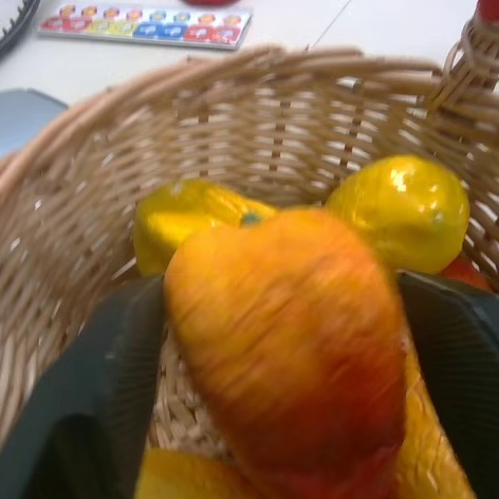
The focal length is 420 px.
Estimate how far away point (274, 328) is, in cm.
7.9
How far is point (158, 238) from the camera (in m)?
0.162
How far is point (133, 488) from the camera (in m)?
0.068
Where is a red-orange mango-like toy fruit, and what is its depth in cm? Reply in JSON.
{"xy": [290, 348], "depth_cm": 7.8}
